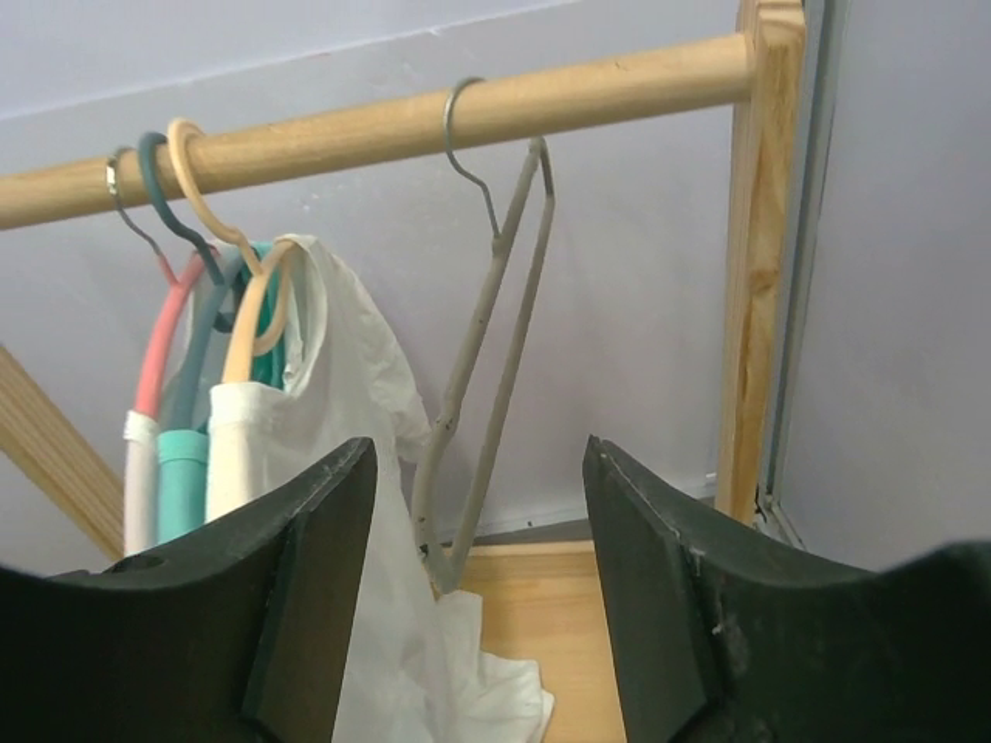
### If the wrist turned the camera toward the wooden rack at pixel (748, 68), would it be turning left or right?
Right

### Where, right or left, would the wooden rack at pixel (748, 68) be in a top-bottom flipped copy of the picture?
Right

